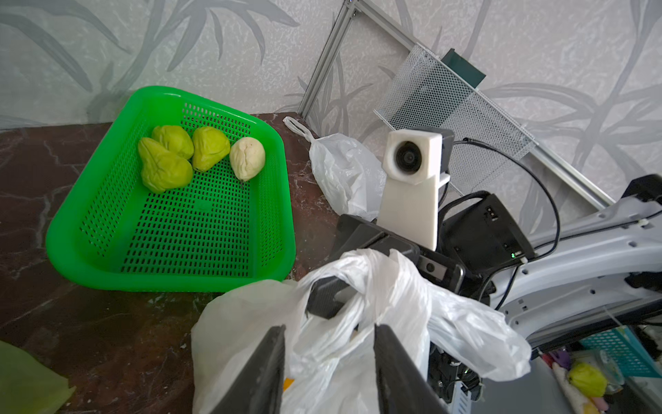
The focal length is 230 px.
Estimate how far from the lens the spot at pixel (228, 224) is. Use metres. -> 0.435 m
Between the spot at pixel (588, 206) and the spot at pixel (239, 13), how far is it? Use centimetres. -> 91.2 cm
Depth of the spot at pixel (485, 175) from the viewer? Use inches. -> 23.9 in
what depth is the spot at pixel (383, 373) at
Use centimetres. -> 8.2 cm
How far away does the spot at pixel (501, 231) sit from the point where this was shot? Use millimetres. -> 201 mm
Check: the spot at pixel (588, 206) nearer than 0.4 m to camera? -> no
